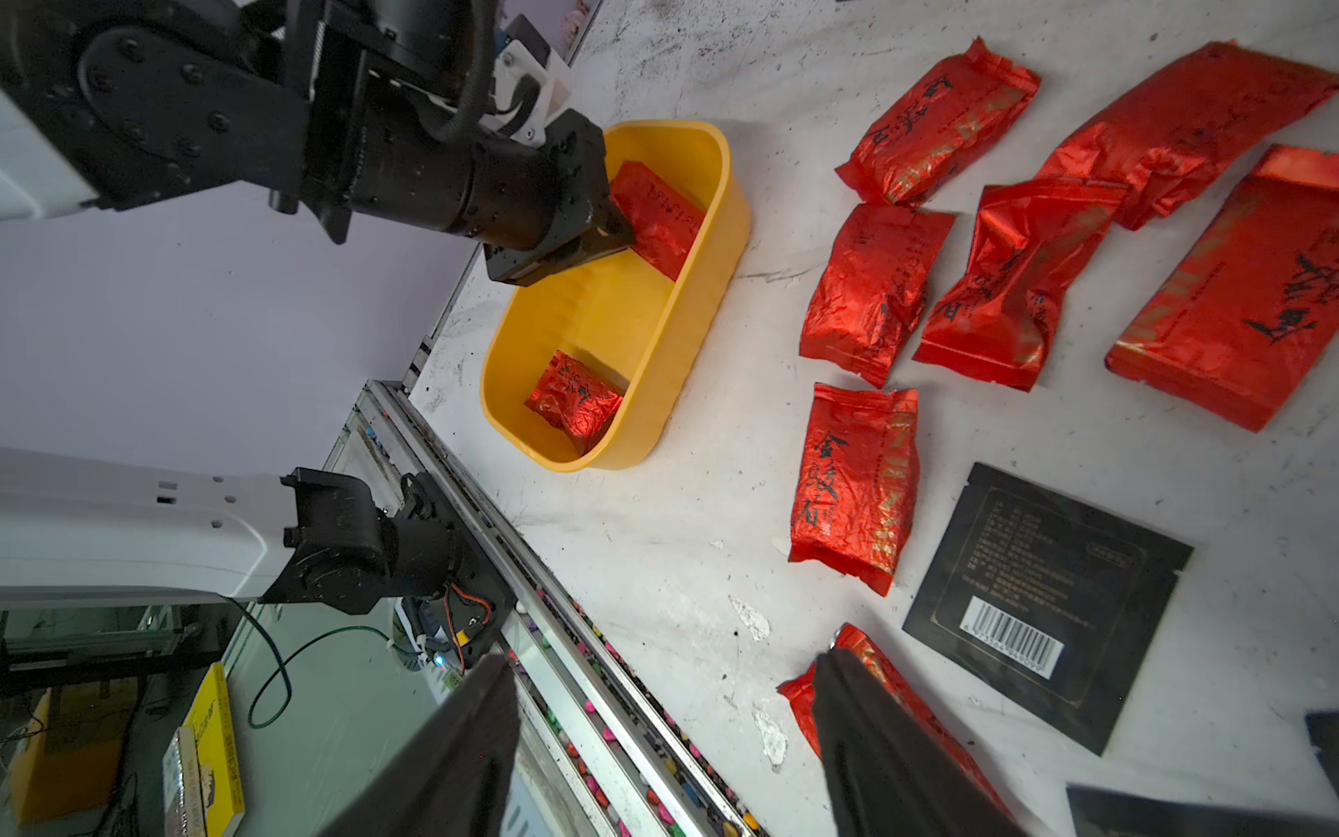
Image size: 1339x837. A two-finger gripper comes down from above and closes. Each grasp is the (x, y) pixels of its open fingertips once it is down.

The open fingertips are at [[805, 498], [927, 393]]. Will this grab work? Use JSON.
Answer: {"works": false, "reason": "finger_hits_object"}

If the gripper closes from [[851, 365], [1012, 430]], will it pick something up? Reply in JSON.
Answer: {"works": false, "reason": "slips"}

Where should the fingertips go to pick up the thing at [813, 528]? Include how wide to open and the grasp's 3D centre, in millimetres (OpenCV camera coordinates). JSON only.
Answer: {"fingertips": [[790, 473], [943, 502]], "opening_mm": 80, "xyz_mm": [111, 40, 262]}

